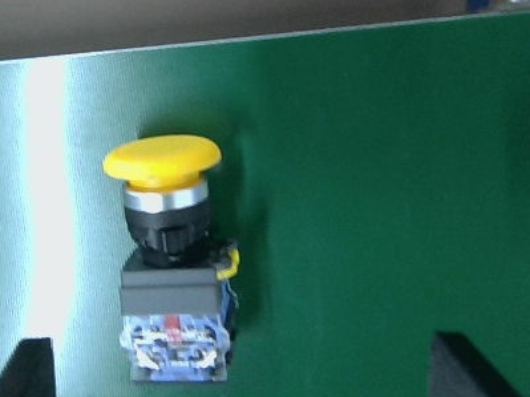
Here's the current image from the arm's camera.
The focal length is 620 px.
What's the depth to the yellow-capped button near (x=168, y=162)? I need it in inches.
8.0

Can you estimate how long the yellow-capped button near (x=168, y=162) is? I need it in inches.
1.6

